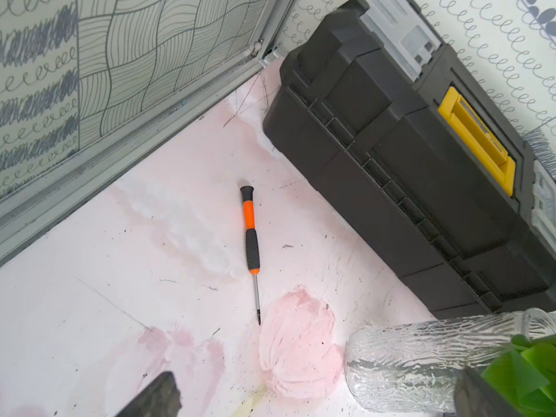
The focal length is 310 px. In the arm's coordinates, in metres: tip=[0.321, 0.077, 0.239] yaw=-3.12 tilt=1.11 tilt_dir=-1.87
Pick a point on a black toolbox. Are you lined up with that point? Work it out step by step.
Black toolbox: at (382, 120)
Where the gripper would land, going straight down: (173, 403)
Error right in the image ≈ 0.117 m
Error up in the image ≈ 0.229 m
Image right, in the arm's axes = (cos(yaw), sin(yaw)) = (cos(-3.12), sin(-3.12)) = (-1.000, -0.022)
Image up, in the arm's axes = (-sin(yaw), cos(yaw)) = (0.022, -1.000)
Move = error right × image right + error up × image up = 0.117 × (-1.000, -0.022) + 0.229 × (0.022, -1.000) = (-0.112, -0.232) m
Goal = tip + move = (0.321, 0.077) + (-0.112, -0.232) = (0.209, -0.155) m
Distance to move = √((-0.112)² + (-0.232)²) = 0.258 m
Lined up (within 0.02 m)? 0.258 ≥ 0.02, so no
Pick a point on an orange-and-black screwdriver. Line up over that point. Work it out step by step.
Orange-and-black screwdriver: at (254, 261)
Where the gripper would land, going straight down: (173, 403)
Error right in the image ≈ 0.052 m
Error up in the image ≈ 0.125 m
Image right, in the arm's axes = (cos(yaw), sin(yaw)) = (cos(-3.12), sin(-3.12)) = (-1.000, -0.022)
Image up, in the arm's axes = (-sin(yaw), cos(yaw)) = (0.022, -1.000)
Move = error right × image right + error up × image up = 0.052 × (-1.000, -0.022) + 0.125 × (0.022, -1.000) = (-0.049, -0.126) m
Goal = tip + move = (0.321, 0.077) + (-0.049, -0.126) = (0.272, -0.049) m
Distance to move = √((-0.049)² + (-0.126)²) = 0.135 m
Lined up before the move (within 0.02 m)? 0.135 ≥ 0.02, so no
